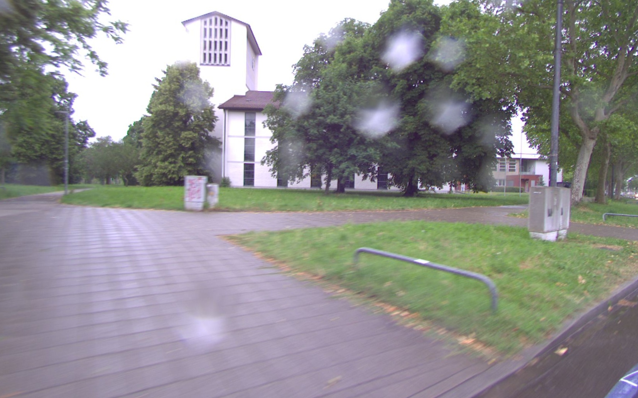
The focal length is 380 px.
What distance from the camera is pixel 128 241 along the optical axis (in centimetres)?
653

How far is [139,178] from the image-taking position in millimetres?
45368

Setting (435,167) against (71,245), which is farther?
(435,167)

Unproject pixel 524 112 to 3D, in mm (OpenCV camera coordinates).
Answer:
(13631, -5495, 24995)

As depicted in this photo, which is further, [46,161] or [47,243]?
[46,161]

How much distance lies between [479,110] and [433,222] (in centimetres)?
1700

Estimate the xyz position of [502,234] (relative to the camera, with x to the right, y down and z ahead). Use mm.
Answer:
(3975, 741, 8222)

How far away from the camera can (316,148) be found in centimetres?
2061

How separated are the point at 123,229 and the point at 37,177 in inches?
2171

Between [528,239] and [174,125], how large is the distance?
44453mm

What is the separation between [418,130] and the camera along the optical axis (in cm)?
2443

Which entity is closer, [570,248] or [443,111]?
[570,248]

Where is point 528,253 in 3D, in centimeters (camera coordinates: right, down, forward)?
(377, 95, 684)

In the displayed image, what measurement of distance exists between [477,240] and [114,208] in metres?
10.9

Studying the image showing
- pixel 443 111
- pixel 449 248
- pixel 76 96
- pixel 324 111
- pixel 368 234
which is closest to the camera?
pixel 449 248

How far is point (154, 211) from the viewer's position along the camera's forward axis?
11639mm

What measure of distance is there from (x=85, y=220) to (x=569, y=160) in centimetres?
5681

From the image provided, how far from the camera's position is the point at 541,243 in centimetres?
763

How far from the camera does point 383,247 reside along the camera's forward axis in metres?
6.86

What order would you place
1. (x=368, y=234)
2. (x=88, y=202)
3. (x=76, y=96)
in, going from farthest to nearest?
(x=76, y=96) → (x=88, y=202) → (x=368, y=234)

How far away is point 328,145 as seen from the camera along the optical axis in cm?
2108

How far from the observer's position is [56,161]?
4700cm

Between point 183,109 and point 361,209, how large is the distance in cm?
3707
